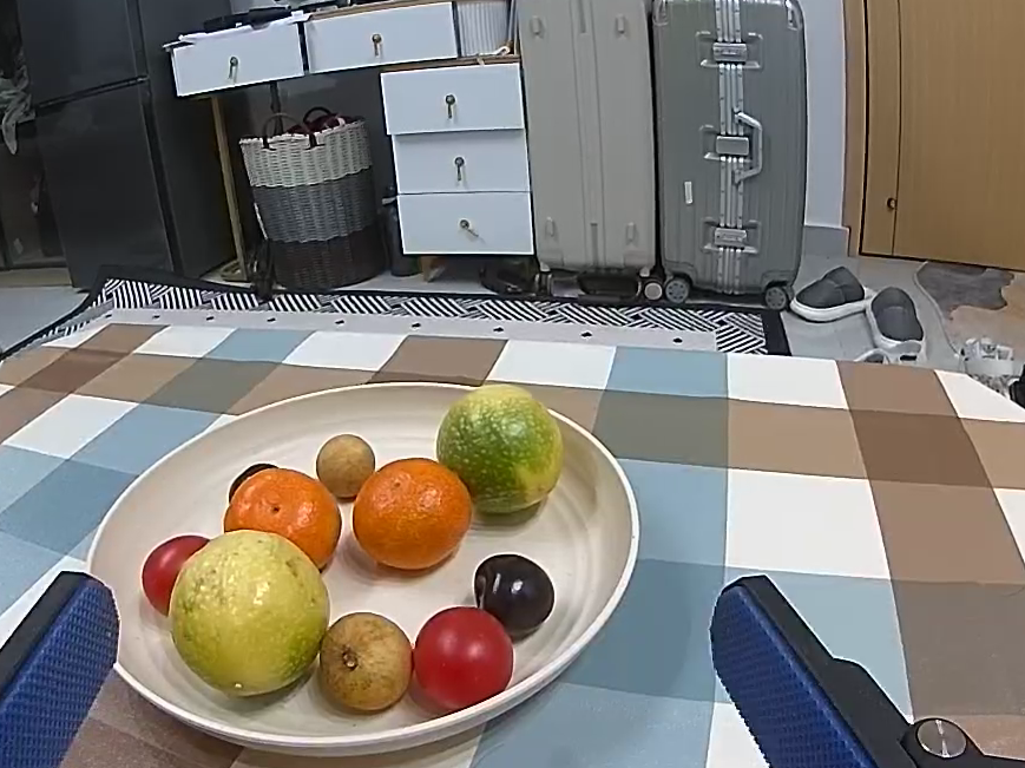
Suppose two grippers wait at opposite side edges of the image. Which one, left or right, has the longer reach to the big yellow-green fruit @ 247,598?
Right.
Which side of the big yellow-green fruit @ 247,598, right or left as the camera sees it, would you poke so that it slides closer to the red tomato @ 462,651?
Left.
